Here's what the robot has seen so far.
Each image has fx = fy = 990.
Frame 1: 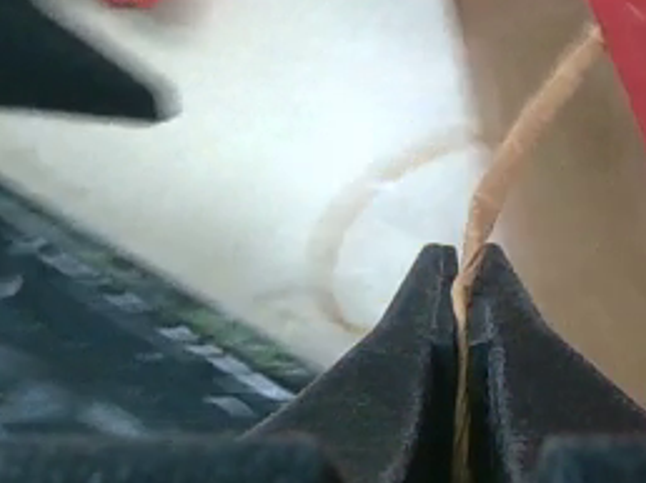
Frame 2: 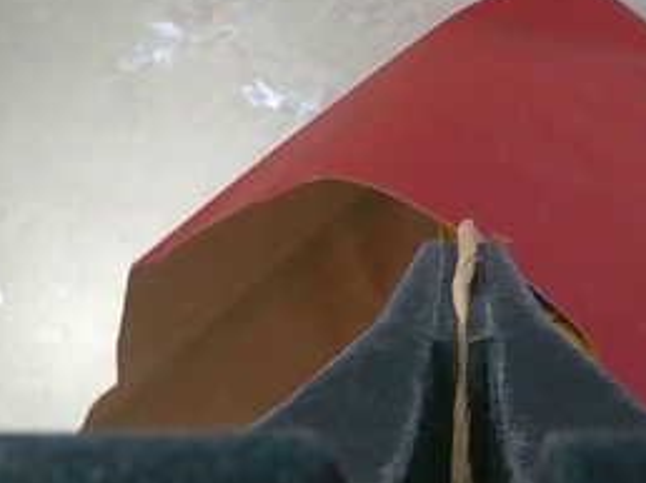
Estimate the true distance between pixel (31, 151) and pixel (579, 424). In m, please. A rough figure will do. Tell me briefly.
~0.53 meters
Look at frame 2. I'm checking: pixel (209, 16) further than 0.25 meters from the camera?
yes
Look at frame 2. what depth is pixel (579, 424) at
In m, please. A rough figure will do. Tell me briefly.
Roughly 0.08 meters.
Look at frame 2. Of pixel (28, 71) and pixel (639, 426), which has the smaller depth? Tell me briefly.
The nearer one is pixel (639, 426).
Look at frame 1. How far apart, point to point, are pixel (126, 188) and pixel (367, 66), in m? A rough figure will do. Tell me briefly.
0.16 meters or so.
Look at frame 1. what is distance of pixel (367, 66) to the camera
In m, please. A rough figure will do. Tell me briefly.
Roughly 0.48 meters.
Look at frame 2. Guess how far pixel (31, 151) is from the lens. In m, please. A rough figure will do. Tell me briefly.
0.58 meters.
